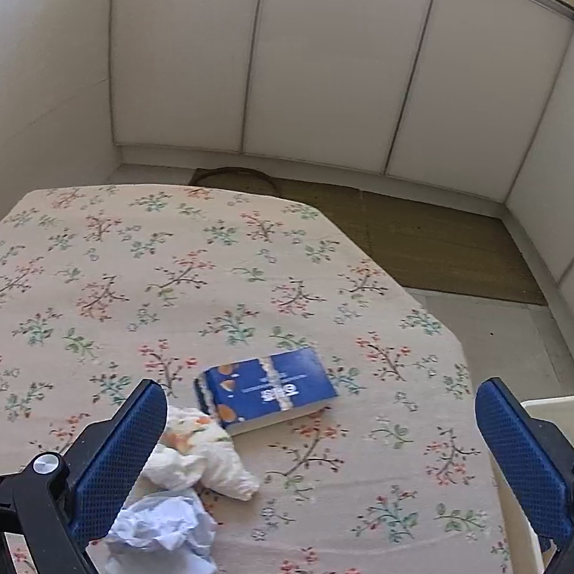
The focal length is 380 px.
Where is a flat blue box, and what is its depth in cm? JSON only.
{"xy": [265, 388], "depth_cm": 28.9}
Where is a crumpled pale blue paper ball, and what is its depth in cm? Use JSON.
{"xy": [166, 546], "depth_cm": 15.9}
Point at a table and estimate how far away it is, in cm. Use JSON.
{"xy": [175, 270], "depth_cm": 38.0}
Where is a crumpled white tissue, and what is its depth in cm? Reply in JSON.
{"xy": [200, 456], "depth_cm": 22.6}
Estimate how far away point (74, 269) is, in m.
0.351
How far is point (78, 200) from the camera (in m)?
0.438
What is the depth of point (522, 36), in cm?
74.0
